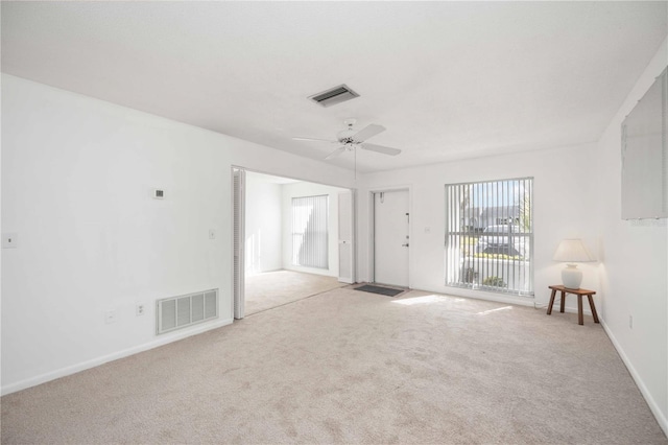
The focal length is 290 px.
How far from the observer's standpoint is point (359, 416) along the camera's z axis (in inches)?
77.5

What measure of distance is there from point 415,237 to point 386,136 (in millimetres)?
2548

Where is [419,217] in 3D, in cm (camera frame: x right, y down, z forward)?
(163, -9, 563)

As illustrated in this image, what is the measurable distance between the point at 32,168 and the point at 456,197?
5494 mm

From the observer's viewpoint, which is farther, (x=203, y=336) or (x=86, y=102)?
(x=203, y=336)

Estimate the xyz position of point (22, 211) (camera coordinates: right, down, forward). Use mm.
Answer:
(-2455, -86, 2312)

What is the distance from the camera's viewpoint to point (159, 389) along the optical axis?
2.31m

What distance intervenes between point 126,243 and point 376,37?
2874mm

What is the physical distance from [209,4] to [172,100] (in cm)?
148

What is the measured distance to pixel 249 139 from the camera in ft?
13.0

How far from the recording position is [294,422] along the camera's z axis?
6.27 ft

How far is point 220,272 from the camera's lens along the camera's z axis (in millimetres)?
3734

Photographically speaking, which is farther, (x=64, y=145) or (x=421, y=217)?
(x=421, y=217)

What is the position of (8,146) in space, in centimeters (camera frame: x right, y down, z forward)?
(-249, -58, 225)

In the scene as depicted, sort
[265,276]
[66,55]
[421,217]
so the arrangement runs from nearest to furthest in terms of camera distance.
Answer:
[66,55] < [421,217] < [265,276]

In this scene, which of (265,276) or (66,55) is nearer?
(66,55)

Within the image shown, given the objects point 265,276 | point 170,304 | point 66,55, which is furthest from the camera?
point 265,276

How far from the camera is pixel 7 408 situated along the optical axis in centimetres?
205

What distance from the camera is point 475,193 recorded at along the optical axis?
5121 mm

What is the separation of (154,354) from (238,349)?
0.80m

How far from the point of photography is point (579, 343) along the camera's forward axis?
3.13 metres

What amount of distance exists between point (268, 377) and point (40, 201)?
2.37 meters

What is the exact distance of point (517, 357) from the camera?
2.80 meters
